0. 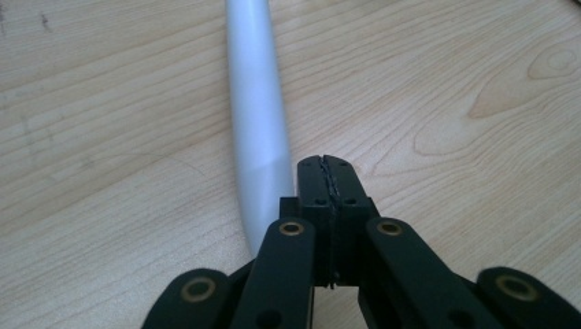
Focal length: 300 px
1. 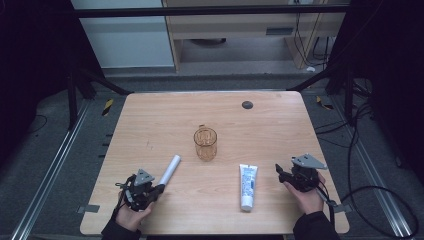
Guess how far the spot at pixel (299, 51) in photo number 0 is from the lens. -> 0.176 m
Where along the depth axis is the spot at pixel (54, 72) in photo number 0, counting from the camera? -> 0.157 m
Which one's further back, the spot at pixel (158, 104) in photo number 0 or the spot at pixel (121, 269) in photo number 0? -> The spot at pixel (158, 104) in photo number 0
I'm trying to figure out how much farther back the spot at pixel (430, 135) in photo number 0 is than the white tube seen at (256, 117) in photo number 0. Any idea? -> 0.023 m
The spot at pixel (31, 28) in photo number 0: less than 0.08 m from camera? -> No
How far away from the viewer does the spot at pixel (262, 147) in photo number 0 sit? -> 0.131 m
